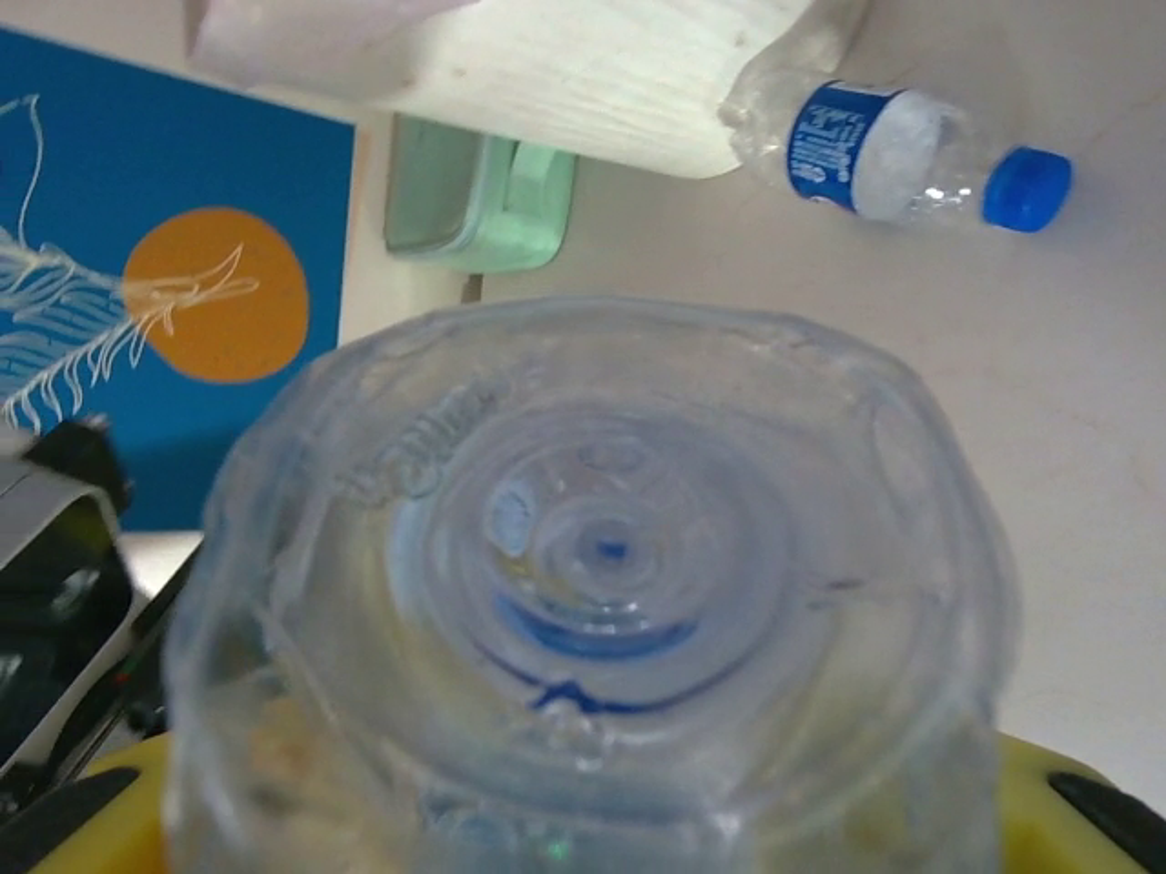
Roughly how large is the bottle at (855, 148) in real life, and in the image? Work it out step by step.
Real size ≈ 16.4 cm
Endpoints: (732, 128), (1070, 183)
Size in the image = √((1070 − 732)² + (183 − 128)²) = 342 px
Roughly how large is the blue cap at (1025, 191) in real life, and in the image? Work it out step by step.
Real size ≈ 3.0 cm
Endpoints: (1015, 230), (1038, 150)
Size in the image = √((1038 − 1015)² + (230 − 150)²) = 83 px
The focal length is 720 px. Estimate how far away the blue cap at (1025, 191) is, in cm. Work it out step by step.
Depth = focal length × real size ÷ size in the image = 720 × 3.0 ÷ 83 = 26.0 cm
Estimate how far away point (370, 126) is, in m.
0.726
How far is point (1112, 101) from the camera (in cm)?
27.9
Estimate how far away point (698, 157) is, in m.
0.431
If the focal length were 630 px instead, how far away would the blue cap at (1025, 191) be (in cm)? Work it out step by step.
Depth = focal length × real size ÷ size in the image = 630 × 3.0 ÷ 83 = 22.8 cm
